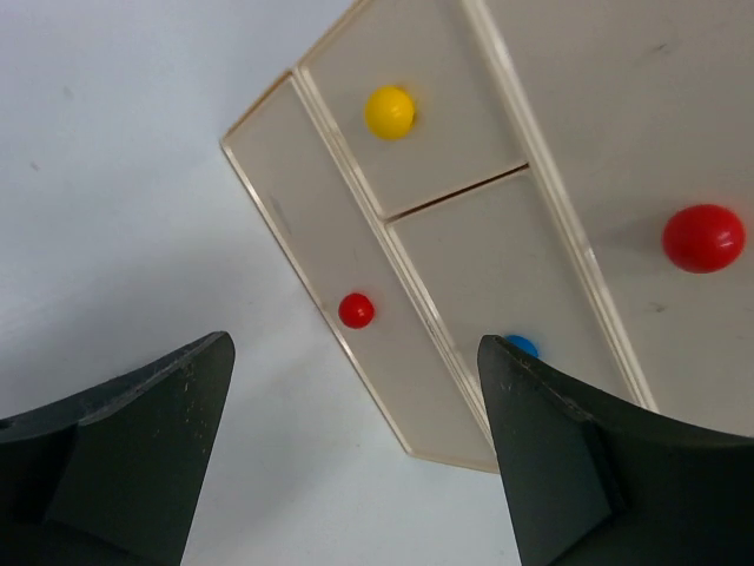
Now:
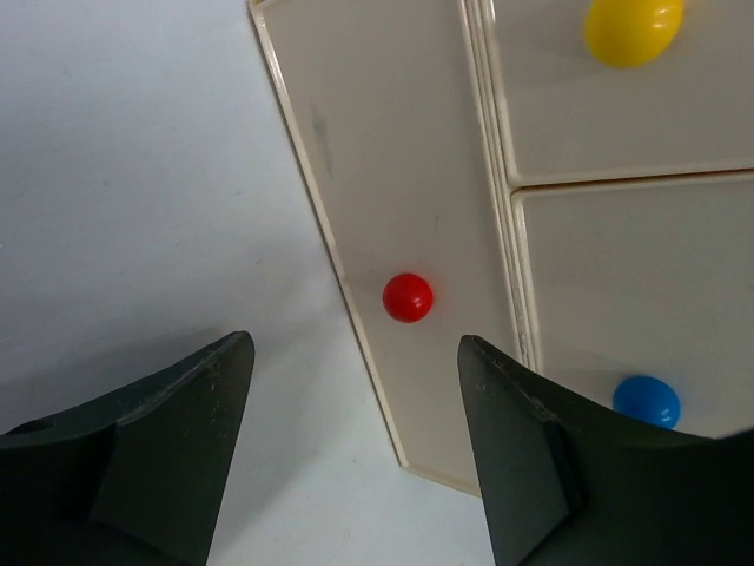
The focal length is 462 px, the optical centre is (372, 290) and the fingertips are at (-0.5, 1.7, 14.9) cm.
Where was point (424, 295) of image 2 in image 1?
[365, 307]
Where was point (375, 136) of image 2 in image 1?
[303, 205]
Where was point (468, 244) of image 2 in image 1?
[376, 264]
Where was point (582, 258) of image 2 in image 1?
[439, 258]
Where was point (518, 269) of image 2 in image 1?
[408, 276]
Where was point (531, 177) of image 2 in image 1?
[391, 211]
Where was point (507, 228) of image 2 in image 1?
[389, 249]
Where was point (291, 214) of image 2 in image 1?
[274, 267]
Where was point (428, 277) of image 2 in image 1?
[366, 293]
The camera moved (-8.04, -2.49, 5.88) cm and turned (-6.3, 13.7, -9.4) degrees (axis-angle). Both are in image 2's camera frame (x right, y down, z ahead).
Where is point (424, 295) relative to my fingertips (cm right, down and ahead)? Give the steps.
Match in image 1: (365, 307)
Lens distortion: small
With the camera's turn undone = (365, 307) rotated by (6.3, -13.7, 9.4) degrees = (254, 245)
Shift in x = 254 - 424 = -170 px
Pixels from centre = 254 - 372 = -118 px
Depth = (focal length × move right - pixels from centre × move ahead) / shift = (462 × (-8.04) - (-118) × 5.88) / (-170) = (-3714.48 - (-693.84)) / (-170) = -3020.64 / (-170) = 17.8 cm
Right of the camera = (x - centre x) × depth / focal length = (424 - 372) × 17.8 / 462 = 2.0 cm
Down from the camera = (y - centre y) × depth / focal length = (295 - 290) × 17.8 / 462 = 0.2 cm
From the fingertips = (right, down, depth) - fingertips = (2.0, 0.2, 17.8) - (-0.5, 1.7, 14.9) = (2.5, -1.5, 2.9) cm
If I closed now, would that point be between the fingertips? no
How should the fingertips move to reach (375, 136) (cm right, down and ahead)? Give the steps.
Match in image 1: (303, 205)
Lens distortion: small
With the camera's turn undone = (303, 205) rotated by (6.3, -13.7, 9.4) degrees = (201, 123)
Shift in x = 201 - 375 = -174 px
Pixels from centre = 201 - 372 = -171 px
Depth = (focal length × move right - pixels from centre × move ahead) / shift = (462 × (-8.04) - (-171) × 5.88) / (-174) = (-3714.48 - (-1005.48)) / (-174) = -2709 / (-174) = 15.6 cm
Right of the camera = (x - centre x) × depth / focal length = (375 - 372) × 15.6 / 462 = 0.1 cm
Down from the camera = (y - centre y) × depth / focal length = (136 - 290) × 15.6 / 462 = -5.2 cm
From the fingertips = (right, down, depth) - fingertips = (0.1, -5.2, 15.6) - (-0.5, 1.7, 14.9) = (0.6, -6.9, 0.7) cm
If I closed now, would that point be between the fingertips? no
